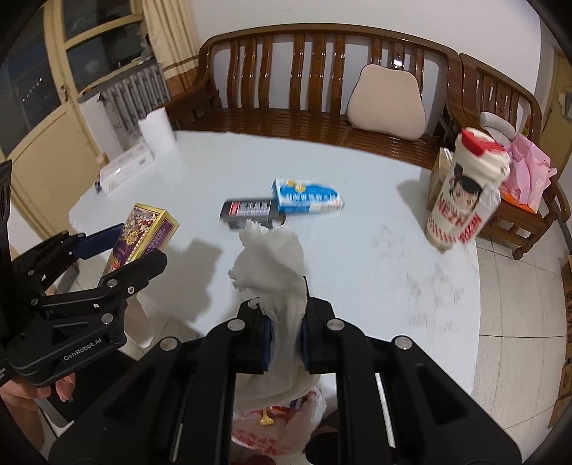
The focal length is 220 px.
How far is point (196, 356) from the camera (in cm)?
6.8
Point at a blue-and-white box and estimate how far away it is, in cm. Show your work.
Location: (296, 196)
Edge pixels: (274, 196), (340, 196)
Size in the image = 340 - 274 = 66 px
Physical size ≈ 11.2 cm
Distance = focal length × physical size / size in the image = 220 × 11.2 / 66 = 37.3 cm
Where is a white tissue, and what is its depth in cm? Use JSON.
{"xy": [269, 267], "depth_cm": 9.7}
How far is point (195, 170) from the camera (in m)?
0.491
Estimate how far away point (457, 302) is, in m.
0.243
